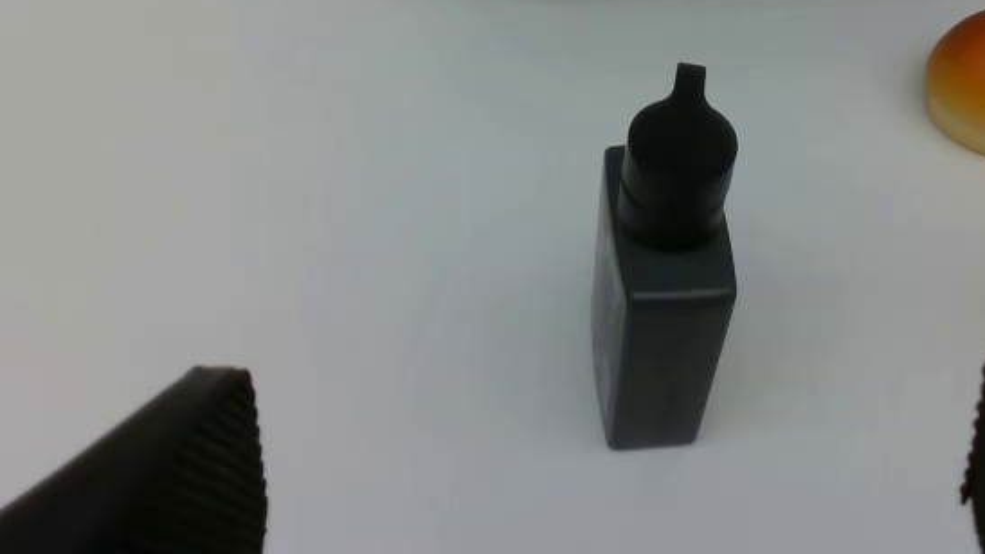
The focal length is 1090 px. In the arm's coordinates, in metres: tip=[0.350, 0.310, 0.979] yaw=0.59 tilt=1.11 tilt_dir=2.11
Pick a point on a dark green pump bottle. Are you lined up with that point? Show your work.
Dark green pump bottle: at (668, 301)
Where the gripper would land, going straight down: below the picture
Gap right in the picture ≈ 0.035 m
Gap up in the picture ≈ 0.097 m
Picture right, in the arm's axes = (cos(yaw), sin(yaw)) = (cos(0.59), sin(0.59)) = (0.831, 0.556)
Picture up, in the arm's axes = (-sin(yaw), cos(yaw)) = (-0.556, 0.831)
Move = gap right · picture right + gap up · picture up = 0.035 · (0.831, 0.556) + 0.097 · (-0.556, 0.831) = (-0.025, 0.100) m
New position = tip + move = (0.350, 0.310) + (-0.025, 0.100) = (0.325, 0.410) m
Distance to move = √((-0.025)² + 0.100²) = 0.103 m
Lined up (within 0.02 m)? 0.103 ≥ 0.02, so no
